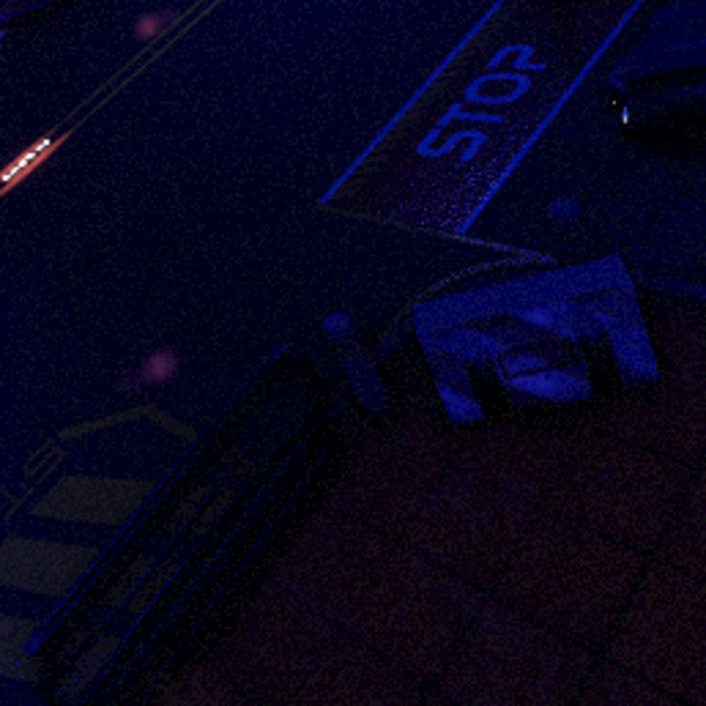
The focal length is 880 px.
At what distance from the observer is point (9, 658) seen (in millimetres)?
7246

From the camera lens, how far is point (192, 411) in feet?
27.6

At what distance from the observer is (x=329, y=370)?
8.26m

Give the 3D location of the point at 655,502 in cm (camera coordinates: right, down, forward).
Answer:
(182, 85, 647)

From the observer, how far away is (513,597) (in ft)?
20.7

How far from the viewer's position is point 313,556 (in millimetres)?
6868

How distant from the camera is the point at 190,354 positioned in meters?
8.95

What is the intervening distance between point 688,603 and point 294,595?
243 centimetres

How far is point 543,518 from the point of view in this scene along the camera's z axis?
6.60m

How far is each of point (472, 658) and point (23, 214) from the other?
878 cm

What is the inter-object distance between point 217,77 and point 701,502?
9153 millimetres

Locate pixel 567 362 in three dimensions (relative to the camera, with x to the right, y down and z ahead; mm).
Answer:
(1444, -9, 6875)

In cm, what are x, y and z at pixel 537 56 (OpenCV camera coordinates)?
(212, -352, 1052)

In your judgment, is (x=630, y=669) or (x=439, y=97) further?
(x=439, y=97)

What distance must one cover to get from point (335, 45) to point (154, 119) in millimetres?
2902

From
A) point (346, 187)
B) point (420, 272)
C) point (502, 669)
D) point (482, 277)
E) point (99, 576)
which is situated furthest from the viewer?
point (346, 187)

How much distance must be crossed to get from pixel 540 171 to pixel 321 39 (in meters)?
4.91

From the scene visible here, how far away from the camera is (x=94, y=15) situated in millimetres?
16651

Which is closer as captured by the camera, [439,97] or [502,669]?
[502,669]

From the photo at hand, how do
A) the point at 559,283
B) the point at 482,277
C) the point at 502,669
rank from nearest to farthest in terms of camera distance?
the point at 502,669 < the point at 559,283 < the point at 482,277

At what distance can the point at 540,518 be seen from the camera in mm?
6601

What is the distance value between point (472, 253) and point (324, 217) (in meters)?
1.82

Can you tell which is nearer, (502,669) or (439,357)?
(502,669)
